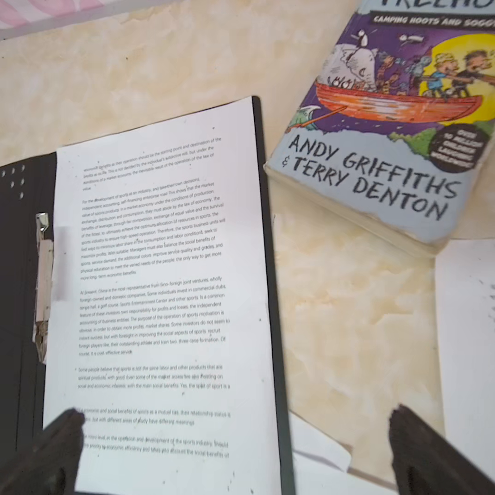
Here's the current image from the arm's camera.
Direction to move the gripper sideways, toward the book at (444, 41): right.
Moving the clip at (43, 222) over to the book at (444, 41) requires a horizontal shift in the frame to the right.
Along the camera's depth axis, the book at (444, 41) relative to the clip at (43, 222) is closer.
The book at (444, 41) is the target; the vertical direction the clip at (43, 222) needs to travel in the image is up.
